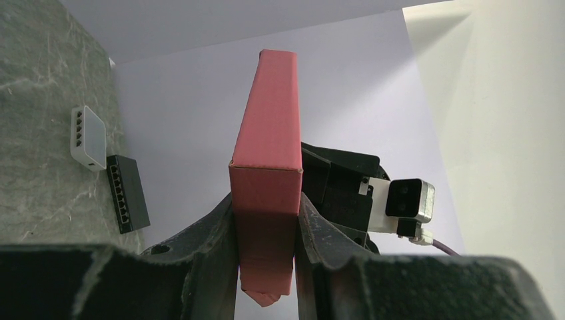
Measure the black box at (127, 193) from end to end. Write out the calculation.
Physical size ≈ 15.7 cm
Opposite edges: (119, 155), (135, 229)
Apparent size = √((135 - 119)² + (229 - 155)²) = 76 px
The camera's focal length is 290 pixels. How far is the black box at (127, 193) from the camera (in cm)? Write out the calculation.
Distance = focal length · physical size / apparent size = 290 · 15.7 / 76 = 59.9 cm
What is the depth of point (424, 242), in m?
0.29
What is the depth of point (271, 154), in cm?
10.3
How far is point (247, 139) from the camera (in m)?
0.11
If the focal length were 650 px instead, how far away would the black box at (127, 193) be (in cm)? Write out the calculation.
Distance = focal length · physical size / apparent size = 650 · 15.7 / 76 = 134.3 cm
